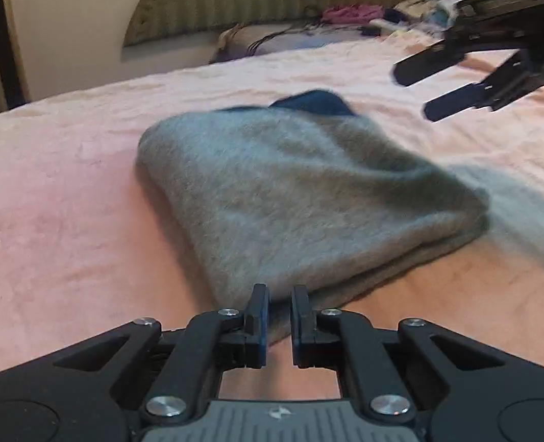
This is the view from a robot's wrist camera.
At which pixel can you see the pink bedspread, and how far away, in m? <29, 230>, 0.285 metres
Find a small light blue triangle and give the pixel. no small light blue triangle visible
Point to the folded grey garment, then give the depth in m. <310, 194>, 0.242 metres
